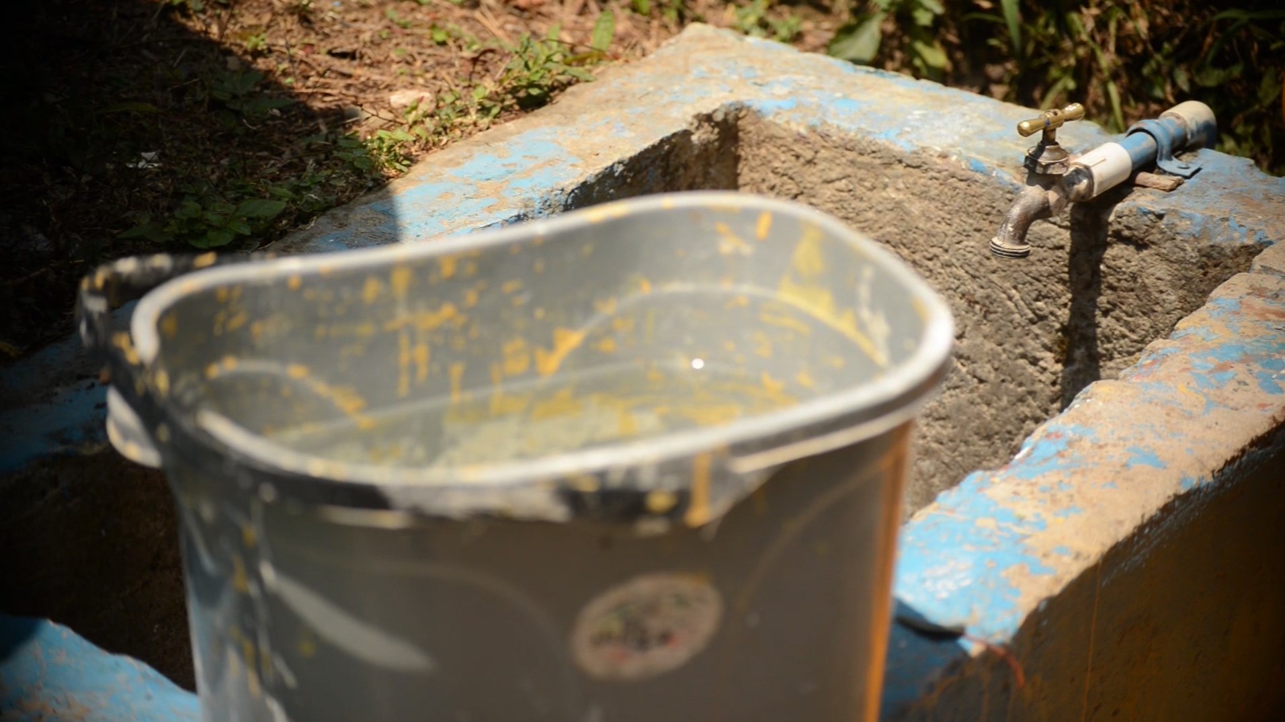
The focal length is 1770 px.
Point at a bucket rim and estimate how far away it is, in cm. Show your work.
Location: (631, 454)
Endpoints: (143, 364), (952, 344)
Size in the image = sqrt((952 - 143)**2 + (364 - 344)**2) = 809 px
Actual size ~ 31.4 cm
Distance from the camera = focal length * actual size / size in the image = 1770 * 31.4 / 809 = 68.7 cm
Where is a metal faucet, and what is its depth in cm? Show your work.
Location: (1099, 164)
Endpoints: (991, 239), (1212, 116)
Size in the image = sqrt((1212 - 991)**2 + (239 - 116)**2) = 253 px
Actual size ~ 19.1 cm
Distance from the camera = focal length * actual size / size in the image = 1770 * 19.1 / 253 = 133.6 cm
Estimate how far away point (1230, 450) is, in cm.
106.8
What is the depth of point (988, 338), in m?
1.502
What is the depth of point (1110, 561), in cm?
100.1
